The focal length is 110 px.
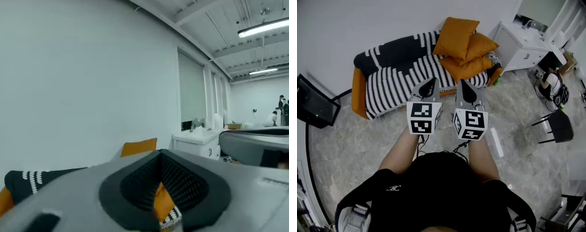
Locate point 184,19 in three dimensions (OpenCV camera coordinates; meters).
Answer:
(0.658, -1.604, 1.328)

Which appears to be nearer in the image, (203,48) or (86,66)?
(86,66)

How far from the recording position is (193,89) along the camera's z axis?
2399 millimetres

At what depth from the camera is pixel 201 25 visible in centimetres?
157.9

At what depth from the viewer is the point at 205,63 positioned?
271.6 centimetres

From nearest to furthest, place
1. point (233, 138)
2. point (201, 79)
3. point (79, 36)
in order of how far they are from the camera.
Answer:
point (233, 138) → point (79, 36) → point (201, 79)

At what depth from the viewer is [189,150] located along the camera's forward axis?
146.9 cm

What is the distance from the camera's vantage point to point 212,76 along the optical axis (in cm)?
302.0

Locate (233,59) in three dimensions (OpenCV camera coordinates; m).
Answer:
(3.045, -1.854, 2.713)

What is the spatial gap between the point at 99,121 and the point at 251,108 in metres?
6.04

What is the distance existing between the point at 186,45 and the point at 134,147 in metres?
2.28

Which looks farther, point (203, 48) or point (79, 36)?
point (203, 48)

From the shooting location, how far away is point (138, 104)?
1342 mm

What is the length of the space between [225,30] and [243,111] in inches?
165.44

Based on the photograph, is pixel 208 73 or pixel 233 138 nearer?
pixel 233 138

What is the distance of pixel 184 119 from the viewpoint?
217.5 cm

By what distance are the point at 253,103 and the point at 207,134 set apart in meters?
4.53

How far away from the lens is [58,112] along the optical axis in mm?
862

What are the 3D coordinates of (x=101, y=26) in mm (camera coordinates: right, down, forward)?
(-533, -1025, 994)

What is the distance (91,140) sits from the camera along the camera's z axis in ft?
3.43

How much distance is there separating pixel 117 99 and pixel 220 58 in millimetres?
3546

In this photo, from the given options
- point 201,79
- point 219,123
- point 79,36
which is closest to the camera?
point 79,36

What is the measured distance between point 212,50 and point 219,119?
224.4 cm
